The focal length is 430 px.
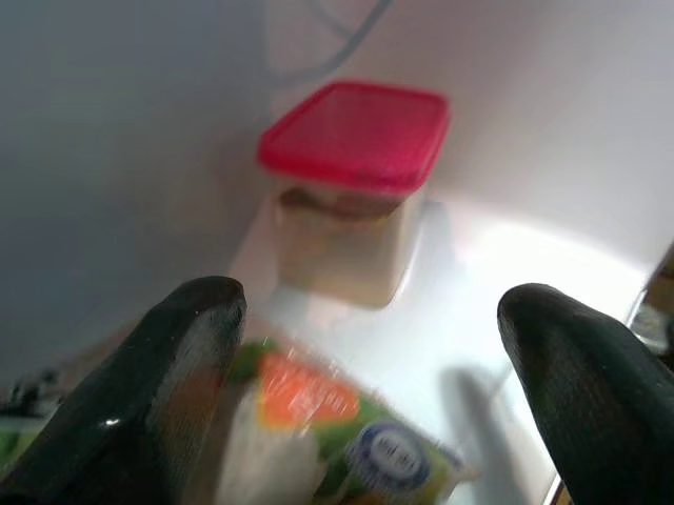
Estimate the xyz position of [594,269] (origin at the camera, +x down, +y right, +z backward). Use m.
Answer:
(0.008, 0.123, -0.204)

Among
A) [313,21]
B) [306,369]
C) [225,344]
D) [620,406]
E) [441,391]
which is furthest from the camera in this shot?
[313,21]

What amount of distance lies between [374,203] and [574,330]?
0.112m

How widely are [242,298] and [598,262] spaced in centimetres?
18.4

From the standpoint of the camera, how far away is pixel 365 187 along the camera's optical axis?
162 mm

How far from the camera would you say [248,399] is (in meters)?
0.106

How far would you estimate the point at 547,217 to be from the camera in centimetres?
21.4

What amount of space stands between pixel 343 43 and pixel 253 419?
0.674 ft

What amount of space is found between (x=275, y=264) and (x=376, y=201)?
0.201 feet

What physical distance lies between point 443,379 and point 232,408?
88 millimetres

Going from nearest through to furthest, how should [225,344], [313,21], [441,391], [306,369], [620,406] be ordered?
[620,406]
[225,344]
[306,369]
[441,391]
[313,21]

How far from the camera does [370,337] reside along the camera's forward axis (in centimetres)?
17.8

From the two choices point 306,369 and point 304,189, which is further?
point 304,189

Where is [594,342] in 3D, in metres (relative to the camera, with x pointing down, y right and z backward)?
(0.014, 0.041, -0.068)

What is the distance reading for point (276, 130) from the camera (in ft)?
0.618

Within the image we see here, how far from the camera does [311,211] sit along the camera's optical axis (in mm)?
188

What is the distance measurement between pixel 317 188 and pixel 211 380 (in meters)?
0.118

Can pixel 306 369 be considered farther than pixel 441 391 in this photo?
No

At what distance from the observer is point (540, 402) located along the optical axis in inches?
3.24

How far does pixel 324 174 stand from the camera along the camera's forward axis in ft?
0.549

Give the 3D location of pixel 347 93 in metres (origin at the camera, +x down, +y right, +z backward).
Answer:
(-0.082, 0.004, -0.217)

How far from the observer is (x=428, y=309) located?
18.8 centimetres

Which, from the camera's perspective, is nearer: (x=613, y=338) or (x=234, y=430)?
(x=613, y=338)
